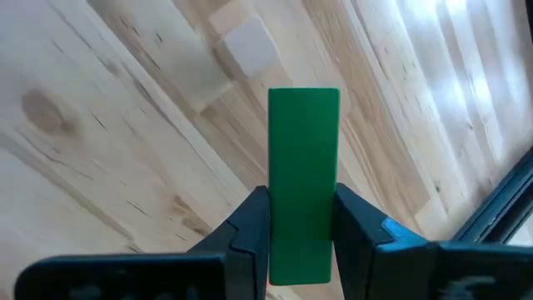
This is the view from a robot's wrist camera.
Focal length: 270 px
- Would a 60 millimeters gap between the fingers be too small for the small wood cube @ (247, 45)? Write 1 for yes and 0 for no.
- 0
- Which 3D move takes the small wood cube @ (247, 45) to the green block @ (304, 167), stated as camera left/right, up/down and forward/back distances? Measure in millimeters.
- 30 millimeters to the right, 89 millimeters down and 121 millimeters back
